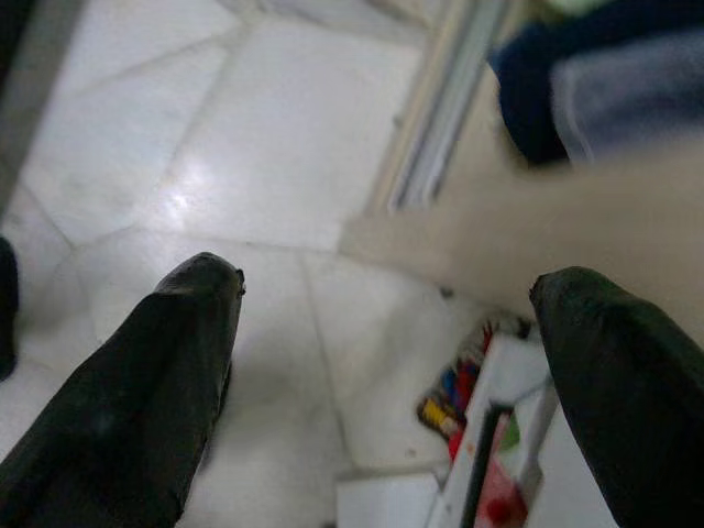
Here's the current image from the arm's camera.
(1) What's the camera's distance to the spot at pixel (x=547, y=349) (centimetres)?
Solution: ~9.6 cm.
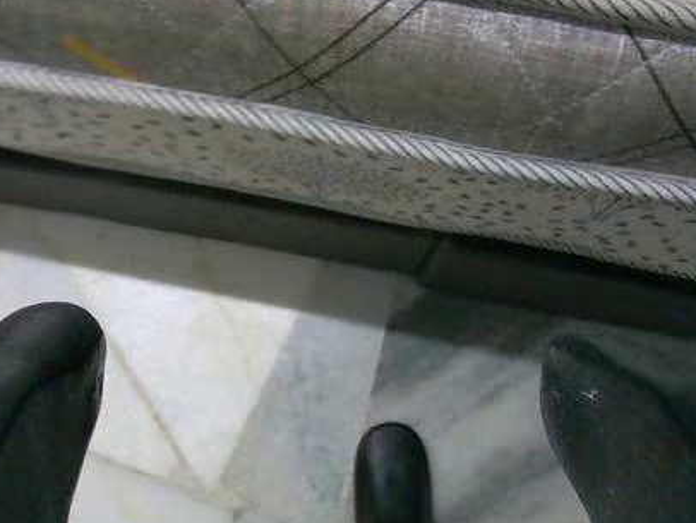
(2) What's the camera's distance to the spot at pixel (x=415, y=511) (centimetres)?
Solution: ~52.6 cm.
